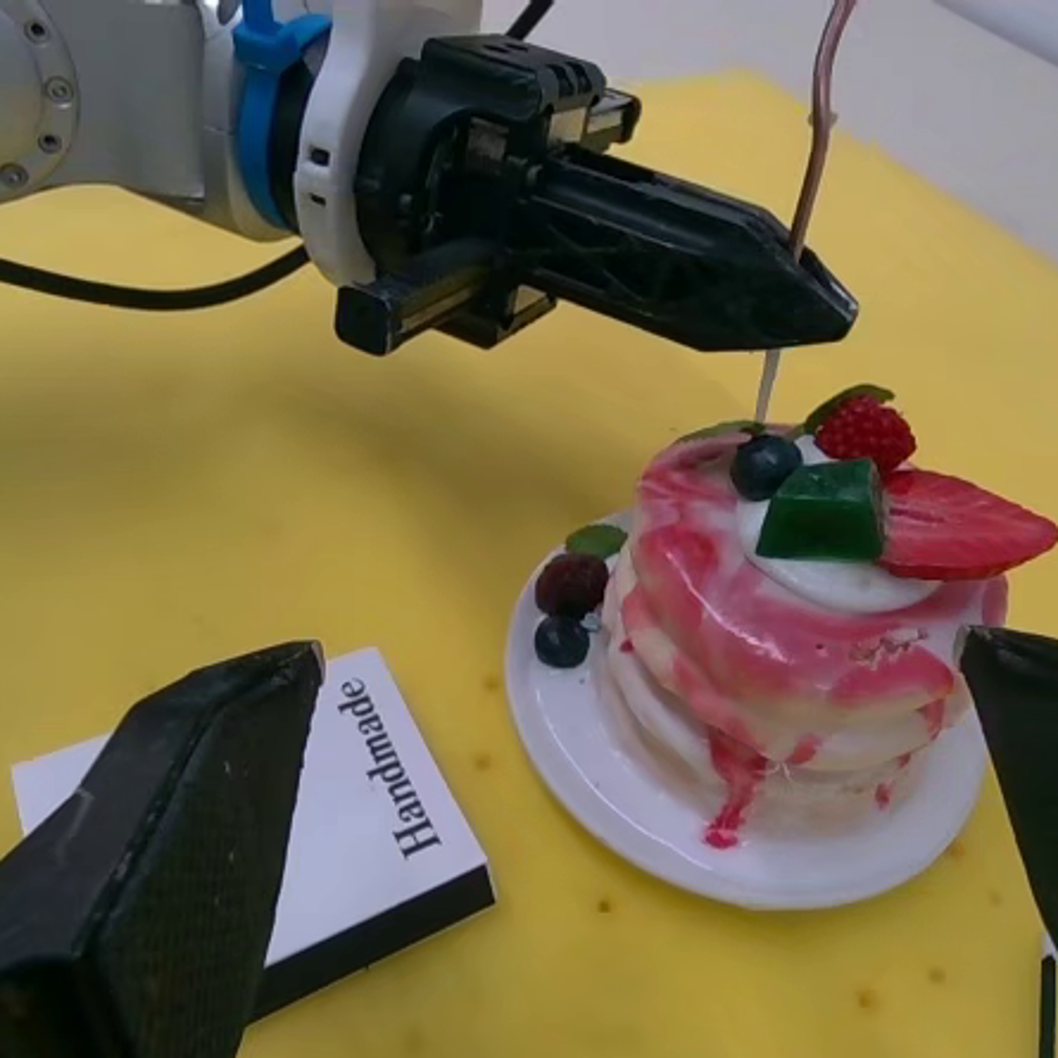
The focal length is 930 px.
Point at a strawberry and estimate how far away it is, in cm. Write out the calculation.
Position in the image: (949, 526)
Endpoints: (882, 517), (1053, 546)
Apparent size = √((1053 - 882)² + (546 - 517)²) = 173 px
True size ≈ 3.2 cm
Distance from the camera = focal length × true size / apparent size = 930 × 3.2 / 173 = 17.2 cm
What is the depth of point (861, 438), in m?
0.191
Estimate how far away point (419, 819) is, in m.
0.206
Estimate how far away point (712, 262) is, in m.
0.200
